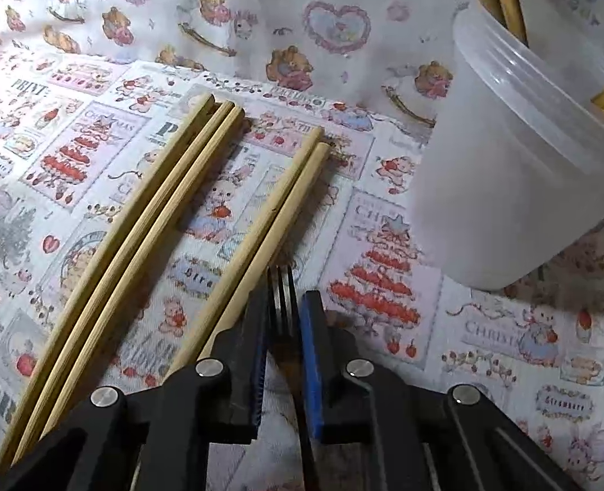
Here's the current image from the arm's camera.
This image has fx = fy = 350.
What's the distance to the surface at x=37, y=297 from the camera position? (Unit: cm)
Depth: 12.2 centimeters.
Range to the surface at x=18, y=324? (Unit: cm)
It's about 11.4 centimeters away.
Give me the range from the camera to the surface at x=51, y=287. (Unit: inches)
Looks like 4.9 inches.
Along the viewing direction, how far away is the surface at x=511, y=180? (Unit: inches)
That's 3.6 inches.
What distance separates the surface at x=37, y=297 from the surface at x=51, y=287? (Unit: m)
It's about 0.009 meters.
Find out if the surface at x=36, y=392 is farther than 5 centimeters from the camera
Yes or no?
yes
